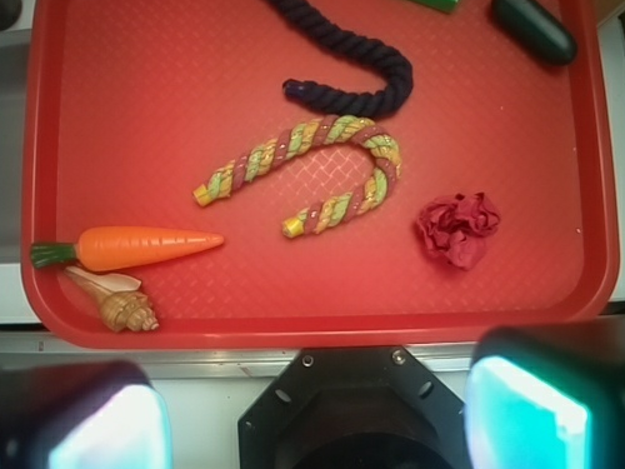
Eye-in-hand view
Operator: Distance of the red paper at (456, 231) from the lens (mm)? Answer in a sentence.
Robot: From where the picture was taken, the red paper at (456, 231) is about 295 mm away.
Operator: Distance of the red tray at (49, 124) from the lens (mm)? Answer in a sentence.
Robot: From where the picture was taken, the red tray at (49, 124) is about 305 mm away.
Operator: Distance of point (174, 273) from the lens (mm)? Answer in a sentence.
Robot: From where the picture was taken, point (174, 273) is about 301 mm away.
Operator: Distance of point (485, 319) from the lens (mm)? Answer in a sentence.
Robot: From where the picture was taken, point (485, 319) is about 288 mm away.
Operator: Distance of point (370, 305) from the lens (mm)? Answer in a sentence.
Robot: From where the picture was taken, point (370, 305) is about 299 mm away.
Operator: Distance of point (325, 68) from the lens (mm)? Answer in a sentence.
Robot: From where the picture was taken, point (325, 68) is about 315 mm away.
